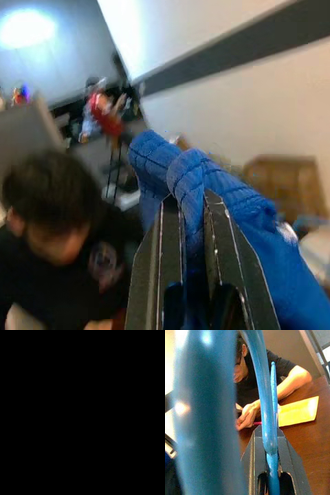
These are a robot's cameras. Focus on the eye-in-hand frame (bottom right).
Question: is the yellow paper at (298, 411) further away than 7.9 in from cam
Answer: Yes

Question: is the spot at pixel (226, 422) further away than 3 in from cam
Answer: No

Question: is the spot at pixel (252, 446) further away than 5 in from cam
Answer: No

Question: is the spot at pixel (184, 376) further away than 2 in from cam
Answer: No

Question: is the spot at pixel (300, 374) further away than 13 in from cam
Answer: Yes

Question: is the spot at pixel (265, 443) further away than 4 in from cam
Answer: No

